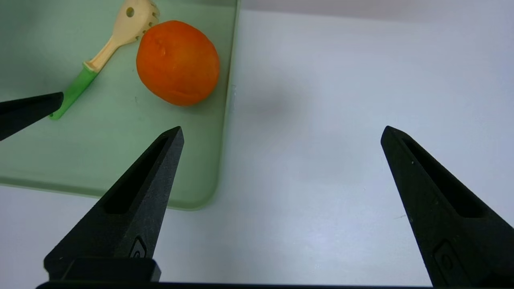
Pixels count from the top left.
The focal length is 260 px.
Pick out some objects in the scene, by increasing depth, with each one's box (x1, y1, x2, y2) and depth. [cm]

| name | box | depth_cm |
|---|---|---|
| orange round fruit | [136, 20, 220, 106] | 21.7 |
| green tray | [0, 0, 240, 210] | 29.9 |

